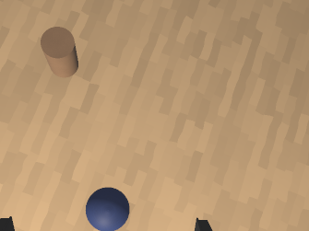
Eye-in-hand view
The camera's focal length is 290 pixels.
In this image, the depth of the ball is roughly 26.6 centimetres.
